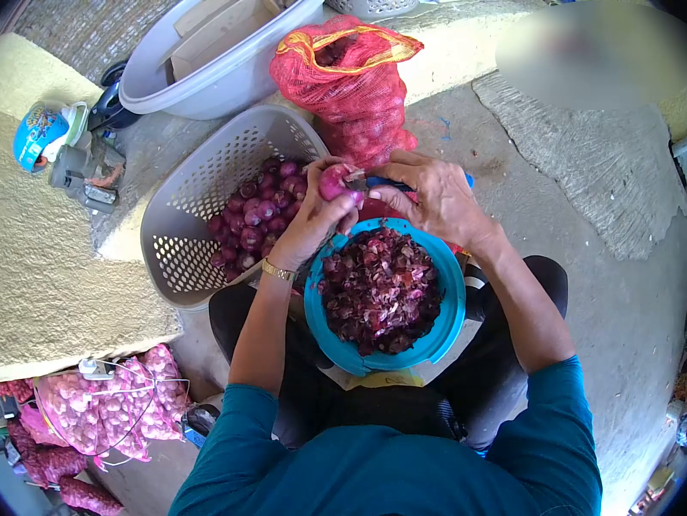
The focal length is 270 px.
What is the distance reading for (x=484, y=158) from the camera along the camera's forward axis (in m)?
0.782

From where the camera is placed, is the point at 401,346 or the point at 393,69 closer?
the point at 393,69

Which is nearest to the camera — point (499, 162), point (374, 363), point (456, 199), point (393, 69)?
point (456, 199)

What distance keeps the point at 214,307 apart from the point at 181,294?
0.177 m

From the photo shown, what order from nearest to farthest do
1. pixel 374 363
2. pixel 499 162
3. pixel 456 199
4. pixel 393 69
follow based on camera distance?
pixel 456 199 < pixel 393 69 < pixel 374 363 < pixel 499 162

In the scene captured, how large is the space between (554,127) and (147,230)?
139.2 centimetres

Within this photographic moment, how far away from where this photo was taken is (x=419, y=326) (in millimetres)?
702

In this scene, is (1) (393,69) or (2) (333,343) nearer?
(1) (393,69)

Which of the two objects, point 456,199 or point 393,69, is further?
point 393,69

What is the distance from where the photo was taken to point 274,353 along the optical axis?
0.332 metres

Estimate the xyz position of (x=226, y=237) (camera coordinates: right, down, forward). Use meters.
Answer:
(-0.344, -0.060, 0.727)

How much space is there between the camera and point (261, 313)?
0.321 m

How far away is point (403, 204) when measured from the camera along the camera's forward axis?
0.276 meters

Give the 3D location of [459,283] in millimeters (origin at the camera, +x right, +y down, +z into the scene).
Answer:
(283, 62, 603)

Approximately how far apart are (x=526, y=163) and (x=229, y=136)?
95.6 cm

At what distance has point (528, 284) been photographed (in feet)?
0.776

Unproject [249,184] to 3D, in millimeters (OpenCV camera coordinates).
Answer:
(-253, -199, 670)

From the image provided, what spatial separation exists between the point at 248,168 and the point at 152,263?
34.2 centimetres

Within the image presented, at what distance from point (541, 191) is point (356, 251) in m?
0.728

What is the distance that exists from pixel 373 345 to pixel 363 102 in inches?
23.37

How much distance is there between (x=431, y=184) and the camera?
0.249m

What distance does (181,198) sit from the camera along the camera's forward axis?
1.839 feet

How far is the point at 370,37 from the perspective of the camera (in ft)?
1.148
